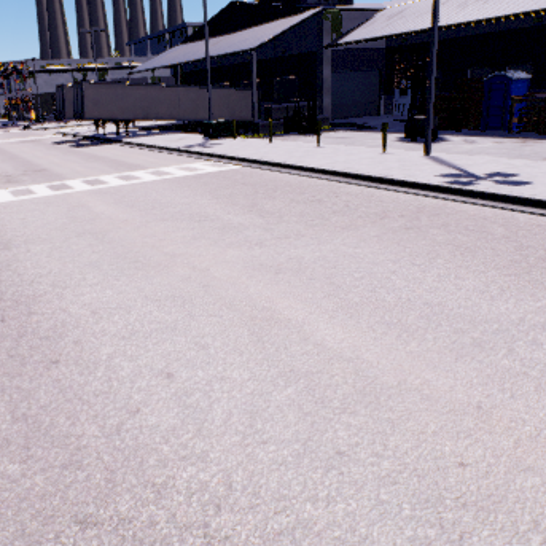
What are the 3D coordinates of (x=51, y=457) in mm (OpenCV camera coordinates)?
(-2034, 1683, 4504)

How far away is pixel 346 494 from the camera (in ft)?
14.0

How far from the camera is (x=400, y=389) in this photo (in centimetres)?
570

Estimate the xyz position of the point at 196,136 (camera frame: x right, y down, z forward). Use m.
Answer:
(-5.43, -9.62, 34.62)

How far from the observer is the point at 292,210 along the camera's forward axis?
13.5m

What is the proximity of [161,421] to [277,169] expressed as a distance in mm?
15791

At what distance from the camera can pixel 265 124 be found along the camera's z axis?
33845 millimetres

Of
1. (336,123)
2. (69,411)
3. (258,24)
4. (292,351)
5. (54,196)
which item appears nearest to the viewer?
(69,411)

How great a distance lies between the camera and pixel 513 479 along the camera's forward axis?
4.52 meters

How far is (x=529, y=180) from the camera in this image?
14.8 m

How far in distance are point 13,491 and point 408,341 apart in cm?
470

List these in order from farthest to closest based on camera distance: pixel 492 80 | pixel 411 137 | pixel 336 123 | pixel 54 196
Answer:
pixel 336 123 > pixel 492 80 > pixel 411 137 > pixel 54 196

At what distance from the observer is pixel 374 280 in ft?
28.4

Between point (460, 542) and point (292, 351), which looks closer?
point (460, 542)

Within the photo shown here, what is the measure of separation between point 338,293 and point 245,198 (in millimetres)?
7732

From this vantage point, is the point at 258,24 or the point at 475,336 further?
the point at 258,24

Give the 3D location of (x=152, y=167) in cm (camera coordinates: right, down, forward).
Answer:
(-556, -481, 2234)

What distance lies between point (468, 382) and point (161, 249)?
6610 millimetres

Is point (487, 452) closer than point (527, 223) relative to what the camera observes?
Yes

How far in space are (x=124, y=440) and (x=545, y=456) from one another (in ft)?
11.9

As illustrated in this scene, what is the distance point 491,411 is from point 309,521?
231cm

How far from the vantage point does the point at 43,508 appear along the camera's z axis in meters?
3.96

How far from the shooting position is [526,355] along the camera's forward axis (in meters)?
6.40
